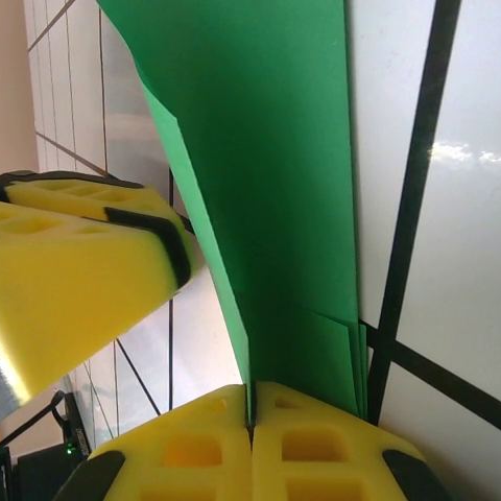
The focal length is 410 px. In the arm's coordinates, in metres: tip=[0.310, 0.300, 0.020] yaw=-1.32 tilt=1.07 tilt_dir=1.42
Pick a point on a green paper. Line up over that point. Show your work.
Green paper: at (244, 78)
Where the gripper would land: (290, 395)
Gap right in the image ≈ 0.001 m
Gap up in the image ≈ 0.071 m
Image right, in the arm's axes = (cos(yaw), sin(yaw)) = (cos(-1.32), sin(-1.32)) = (0.248, -0.969)
Image up, in the arm's axes = (-sin(yaw), cos(yaw)) = (0.969, 0.248)
Move = gap right · image right + gap up · image up = 0.001 · (0.248, -0.969) + 0.071 · (0.969, 0.248) = (0.069, 0.017) m
Target = tip + move = (0.310, 0.300) + (0.069, 0.017) = (0.379, 0.317) m
Distance to move = √(0.069² + 0.017²) = 0.071 m
Lined up before the move (within 0.02 m)? 0.071 ≥ 0.02, so no
